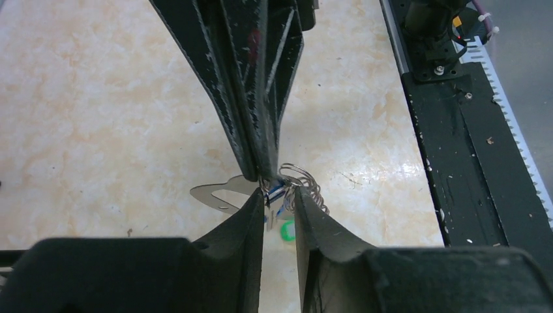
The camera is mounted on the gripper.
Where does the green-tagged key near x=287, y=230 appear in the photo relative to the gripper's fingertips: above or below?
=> Below.
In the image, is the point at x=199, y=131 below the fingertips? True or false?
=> False.
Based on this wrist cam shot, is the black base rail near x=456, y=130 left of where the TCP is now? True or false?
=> False.
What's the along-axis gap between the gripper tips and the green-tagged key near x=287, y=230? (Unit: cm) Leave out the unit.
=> 7.0
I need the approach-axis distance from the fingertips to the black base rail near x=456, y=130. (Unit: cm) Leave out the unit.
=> 18.6
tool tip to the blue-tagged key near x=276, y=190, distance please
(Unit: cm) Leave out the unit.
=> 0.9
